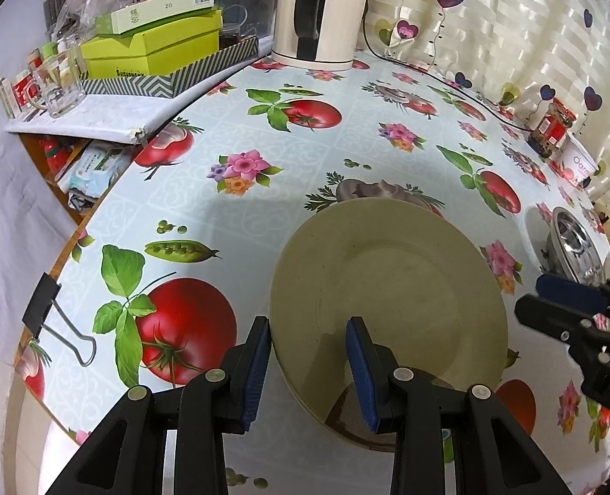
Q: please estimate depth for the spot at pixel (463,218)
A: 21.5cm
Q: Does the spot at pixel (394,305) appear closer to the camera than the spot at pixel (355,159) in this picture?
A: yes
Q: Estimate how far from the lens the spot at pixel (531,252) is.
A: 20.8cm
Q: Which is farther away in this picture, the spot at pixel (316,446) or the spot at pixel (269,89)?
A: the spot at pixel (269,89)
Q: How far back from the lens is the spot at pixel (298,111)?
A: 27.2cm
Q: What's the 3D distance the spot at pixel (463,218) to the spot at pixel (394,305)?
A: 13.7cm
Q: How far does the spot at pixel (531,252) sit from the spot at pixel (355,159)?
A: 21.7cm
